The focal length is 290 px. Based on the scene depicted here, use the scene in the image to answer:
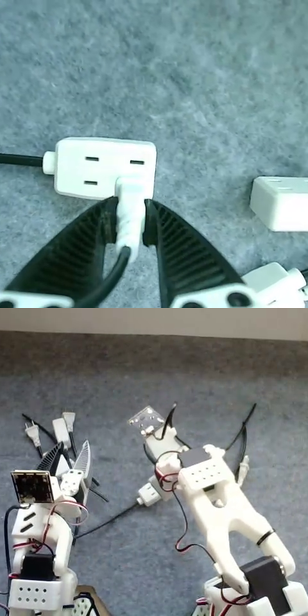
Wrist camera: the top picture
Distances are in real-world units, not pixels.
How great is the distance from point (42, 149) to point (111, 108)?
0.044 metres

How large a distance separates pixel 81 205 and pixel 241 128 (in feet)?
0.333

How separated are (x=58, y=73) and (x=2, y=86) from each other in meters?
0.029

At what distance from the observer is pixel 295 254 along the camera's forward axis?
0.595 feet

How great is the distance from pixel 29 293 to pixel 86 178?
0.071 m

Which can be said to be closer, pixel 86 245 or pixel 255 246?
pixel 86 245

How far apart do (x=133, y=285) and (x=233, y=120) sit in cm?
11.4

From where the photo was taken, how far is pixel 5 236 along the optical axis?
0.537 ft

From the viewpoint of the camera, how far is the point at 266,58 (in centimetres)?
16.1

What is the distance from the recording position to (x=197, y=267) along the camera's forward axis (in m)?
0.088

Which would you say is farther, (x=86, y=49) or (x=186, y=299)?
(x=86, y=49)

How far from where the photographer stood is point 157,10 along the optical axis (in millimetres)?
152

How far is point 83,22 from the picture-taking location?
0.150 metres

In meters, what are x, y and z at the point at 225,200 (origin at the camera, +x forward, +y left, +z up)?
(0.172, -0.042, -0.028)

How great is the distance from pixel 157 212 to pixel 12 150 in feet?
0.293

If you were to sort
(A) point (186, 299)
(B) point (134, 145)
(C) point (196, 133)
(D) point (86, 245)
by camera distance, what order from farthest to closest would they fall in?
(C) point (196, 133) → (B) point (134, 145) → (D) point (86, 245) → (A) point (186, 299)

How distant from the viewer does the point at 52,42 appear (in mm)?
150

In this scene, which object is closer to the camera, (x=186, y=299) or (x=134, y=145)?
(x=186, y=299)

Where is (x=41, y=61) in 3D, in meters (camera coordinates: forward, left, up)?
(0.151, 0.058, 0.048)

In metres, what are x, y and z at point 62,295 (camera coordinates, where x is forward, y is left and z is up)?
(0.077, 0.024, -0.037)

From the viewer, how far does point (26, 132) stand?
156 millimetres

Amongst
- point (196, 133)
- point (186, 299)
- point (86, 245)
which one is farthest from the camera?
point (196, 133)

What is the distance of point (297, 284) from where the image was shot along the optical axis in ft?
0.550
